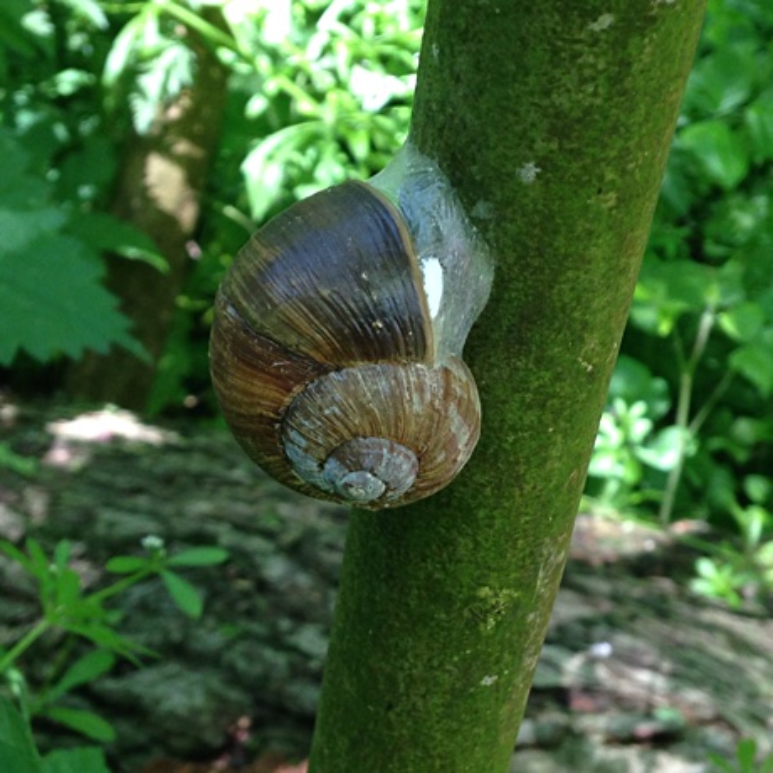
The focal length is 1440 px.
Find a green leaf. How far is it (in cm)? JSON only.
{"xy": [121, 52], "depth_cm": 58.4}
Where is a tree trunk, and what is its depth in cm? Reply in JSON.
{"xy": [167, 220], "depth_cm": 70.4}
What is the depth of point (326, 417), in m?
0.325
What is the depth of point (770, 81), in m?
0.586
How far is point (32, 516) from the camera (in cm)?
54.5
